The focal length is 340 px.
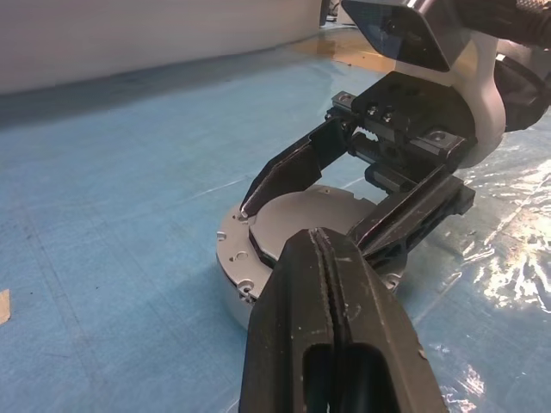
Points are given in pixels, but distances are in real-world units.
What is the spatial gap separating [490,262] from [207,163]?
0.237 m

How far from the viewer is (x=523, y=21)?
0.356 ft

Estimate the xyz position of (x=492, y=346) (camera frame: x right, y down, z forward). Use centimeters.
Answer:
(10.5, 6.7, 16.2)

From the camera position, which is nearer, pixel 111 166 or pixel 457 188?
pixel 457 188

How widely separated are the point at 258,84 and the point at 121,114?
0.212 metres

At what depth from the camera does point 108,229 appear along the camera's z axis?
0.237 m

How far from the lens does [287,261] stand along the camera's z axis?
3.11 inches

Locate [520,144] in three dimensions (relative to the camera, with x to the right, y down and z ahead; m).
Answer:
(0.253, -0.067, 0.346)

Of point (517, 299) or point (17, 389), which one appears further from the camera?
point (517, 299)

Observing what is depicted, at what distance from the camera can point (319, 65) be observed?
62.5 centimetres

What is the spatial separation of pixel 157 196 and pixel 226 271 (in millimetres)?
145

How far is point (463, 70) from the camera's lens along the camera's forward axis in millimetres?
146

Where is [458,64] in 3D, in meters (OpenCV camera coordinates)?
(0.079, -0.063, 0.145)

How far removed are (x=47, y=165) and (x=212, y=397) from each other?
0.926 ft

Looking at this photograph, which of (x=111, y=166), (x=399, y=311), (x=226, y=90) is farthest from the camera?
(x=226, y=90)

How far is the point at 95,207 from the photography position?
259 millimetres

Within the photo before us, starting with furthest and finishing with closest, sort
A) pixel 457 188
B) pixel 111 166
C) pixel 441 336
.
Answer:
pixel 111 166 → pixel 441 336 → pixel 457 188

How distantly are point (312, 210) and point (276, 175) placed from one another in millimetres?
26

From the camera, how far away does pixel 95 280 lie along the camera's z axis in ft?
0.650

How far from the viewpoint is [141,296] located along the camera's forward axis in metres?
0.188

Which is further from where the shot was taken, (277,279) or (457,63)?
(457,63)

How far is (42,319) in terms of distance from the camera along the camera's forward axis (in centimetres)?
17.6
